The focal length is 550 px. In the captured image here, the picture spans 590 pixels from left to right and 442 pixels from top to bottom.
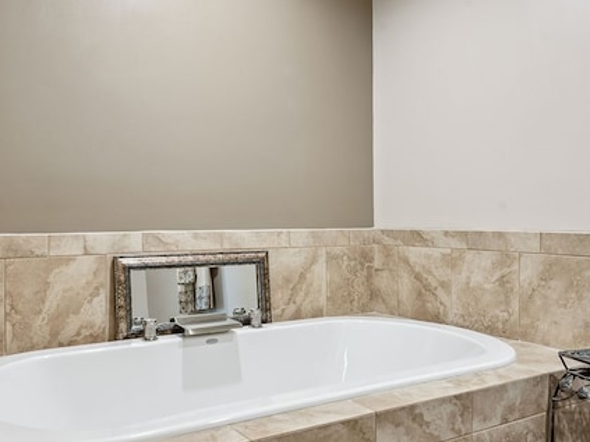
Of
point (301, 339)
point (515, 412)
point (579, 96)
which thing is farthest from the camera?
point (301, 339)

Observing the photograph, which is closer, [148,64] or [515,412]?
[515,412]

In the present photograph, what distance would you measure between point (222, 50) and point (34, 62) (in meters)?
0.79

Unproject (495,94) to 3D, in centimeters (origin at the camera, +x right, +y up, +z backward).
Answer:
(85, 53, -232)

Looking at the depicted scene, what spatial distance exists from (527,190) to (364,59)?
1.20m

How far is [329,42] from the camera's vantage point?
283 centimetres

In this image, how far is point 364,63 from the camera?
294 cm

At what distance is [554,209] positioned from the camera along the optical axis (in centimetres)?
209

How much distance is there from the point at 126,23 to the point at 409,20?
1358 millimetres

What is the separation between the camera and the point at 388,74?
9.43ft

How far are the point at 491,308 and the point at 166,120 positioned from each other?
5.22 feet

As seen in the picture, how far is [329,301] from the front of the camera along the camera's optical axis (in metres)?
2.75

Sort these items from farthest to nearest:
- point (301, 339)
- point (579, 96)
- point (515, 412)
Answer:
1. point (301, 339)
2. point (579, 96)
3. point (515, 412)

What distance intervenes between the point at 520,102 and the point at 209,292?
4.93ft

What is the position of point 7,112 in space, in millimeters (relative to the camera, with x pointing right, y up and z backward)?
(-1057, 400, -2055)

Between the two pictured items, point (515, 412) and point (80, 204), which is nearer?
point (515, 412)

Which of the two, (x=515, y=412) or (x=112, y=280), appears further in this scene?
(x=112, y=280)

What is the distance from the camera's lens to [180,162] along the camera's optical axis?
240cm

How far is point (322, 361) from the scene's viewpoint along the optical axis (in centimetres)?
248

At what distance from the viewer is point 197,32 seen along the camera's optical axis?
2.45 metres

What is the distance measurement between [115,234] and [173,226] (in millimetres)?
259

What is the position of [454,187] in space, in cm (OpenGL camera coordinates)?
(73, 15, -251)

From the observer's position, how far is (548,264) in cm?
208
